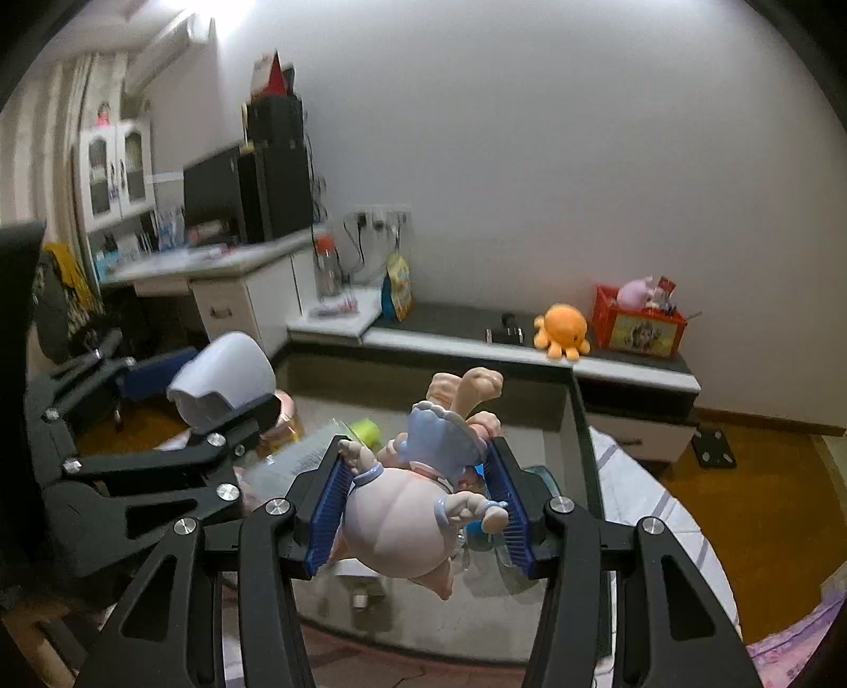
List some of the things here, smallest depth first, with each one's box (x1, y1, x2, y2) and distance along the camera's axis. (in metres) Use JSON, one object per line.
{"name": "orange octopus plush", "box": [534, 304, 590, 361], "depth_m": 0.914}
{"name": "red toy box", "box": [592, 285, 688, 358], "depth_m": 0.927}
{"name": "black monitor", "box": [183, 145, 262, 243], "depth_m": 1.122}
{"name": "yellow snack bag", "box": [382, 253, 412, 321], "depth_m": 1.171}
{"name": "clear water bottle", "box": [314, 235, 342, 298], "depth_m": 1.236}

